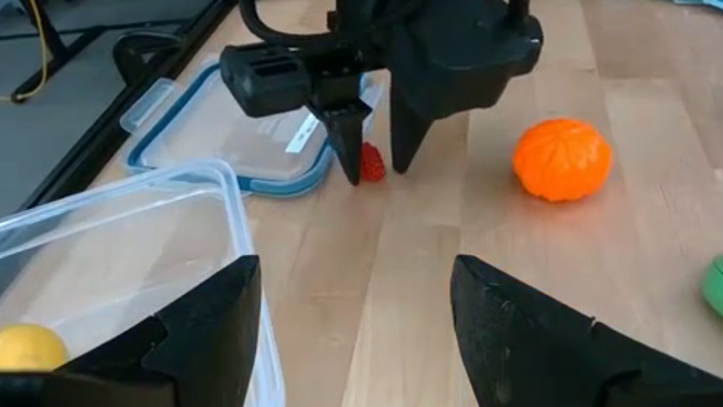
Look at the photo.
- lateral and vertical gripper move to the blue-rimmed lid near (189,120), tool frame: 119 millimetres left, then 33 millimetres down
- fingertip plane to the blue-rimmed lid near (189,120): 328 millimetres
